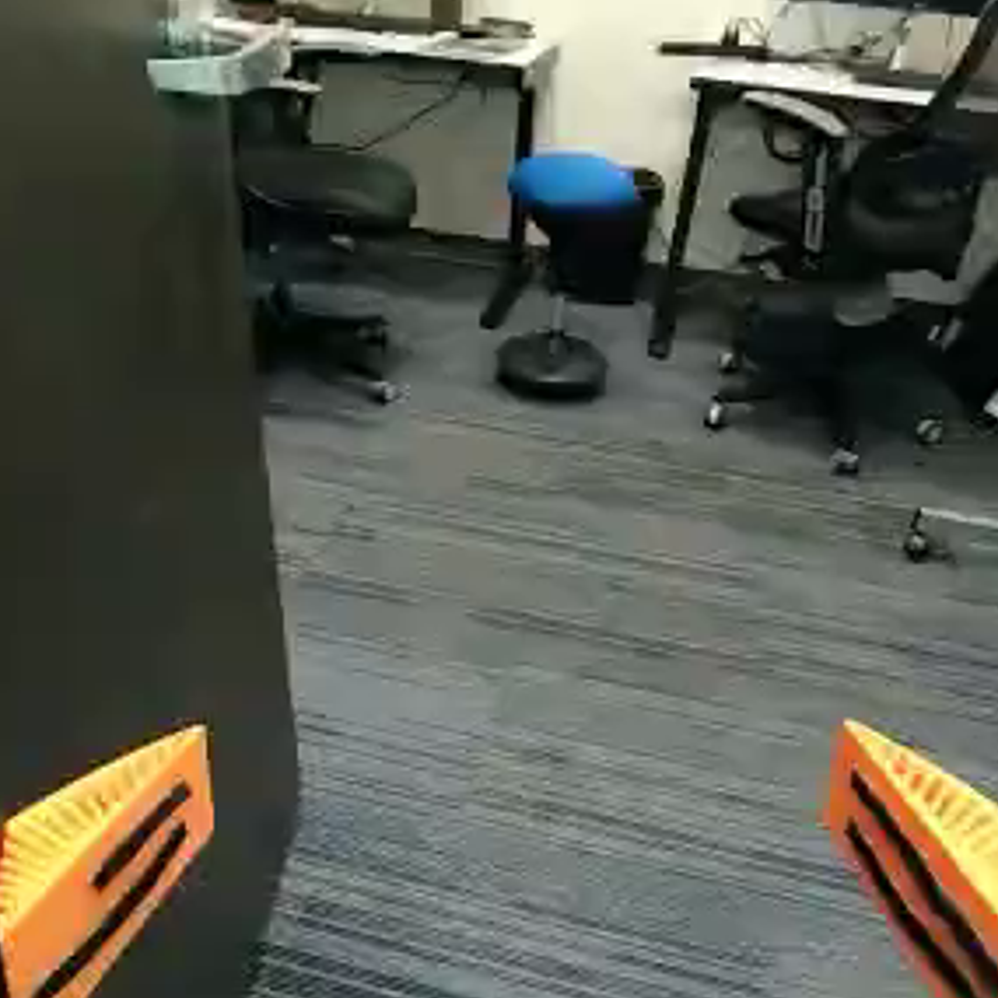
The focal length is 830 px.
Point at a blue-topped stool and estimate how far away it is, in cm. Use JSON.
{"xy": [586, 204], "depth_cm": 200.7}
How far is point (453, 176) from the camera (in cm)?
304.3
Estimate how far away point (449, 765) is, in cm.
134.1
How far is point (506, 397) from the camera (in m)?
2.352
